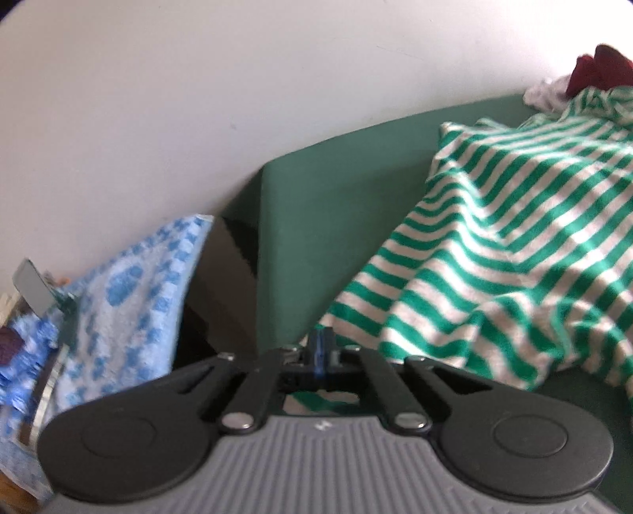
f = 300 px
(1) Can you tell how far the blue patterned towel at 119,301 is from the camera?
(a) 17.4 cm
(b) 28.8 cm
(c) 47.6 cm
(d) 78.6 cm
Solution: (b)
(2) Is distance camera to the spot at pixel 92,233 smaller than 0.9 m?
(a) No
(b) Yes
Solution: (b)
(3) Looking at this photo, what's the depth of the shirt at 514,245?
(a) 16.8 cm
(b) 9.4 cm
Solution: (a)
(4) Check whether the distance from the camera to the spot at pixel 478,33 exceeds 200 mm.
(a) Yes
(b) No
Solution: (a)
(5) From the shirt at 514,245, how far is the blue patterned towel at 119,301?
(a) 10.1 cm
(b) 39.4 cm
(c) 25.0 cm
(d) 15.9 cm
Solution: (b)
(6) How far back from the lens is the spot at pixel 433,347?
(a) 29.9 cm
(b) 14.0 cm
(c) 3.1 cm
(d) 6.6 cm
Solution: (b)
